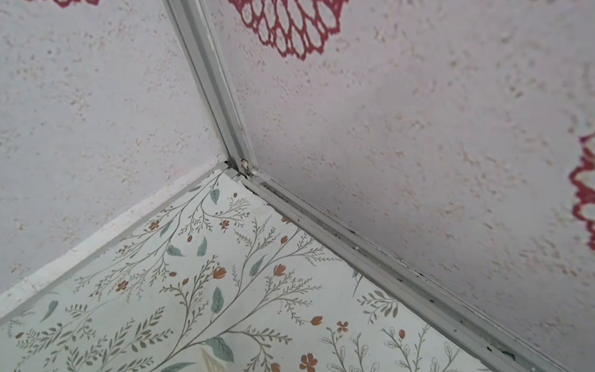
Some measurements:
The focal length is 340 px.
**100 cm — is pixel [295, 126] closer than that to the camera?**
yes

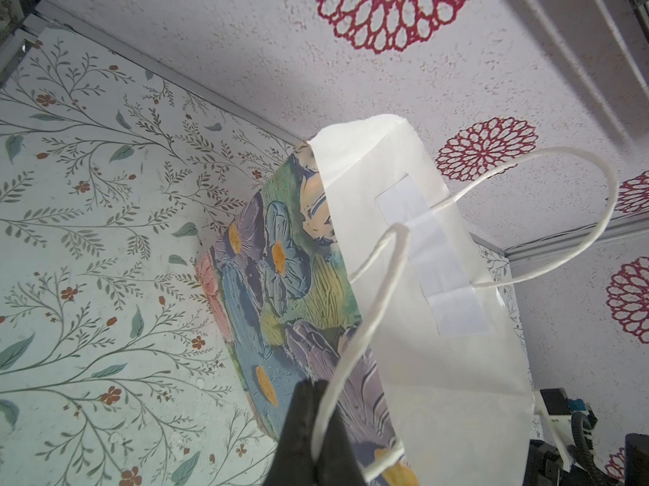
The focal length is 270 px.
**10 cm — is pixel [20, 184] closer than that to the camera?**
no

